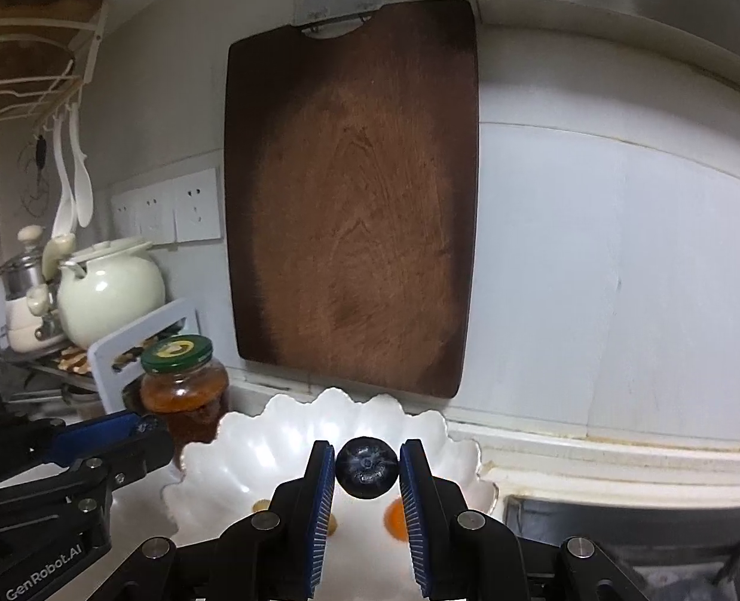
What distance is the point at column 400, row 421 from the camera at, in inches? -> It's roughly 15.1 in from the lens.
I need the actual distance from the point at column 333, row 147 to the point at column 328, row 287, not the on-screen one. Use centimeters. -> It's about 13.7 cm.
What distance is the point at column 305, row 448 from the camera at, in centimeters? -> It's 38.0 cm away.
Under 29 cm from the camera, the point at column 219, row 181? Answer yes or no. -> no
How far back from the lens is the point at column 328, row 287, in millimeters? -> Close to 366 mm.
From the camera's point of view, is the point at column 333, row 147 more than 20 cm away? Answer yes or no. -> yes
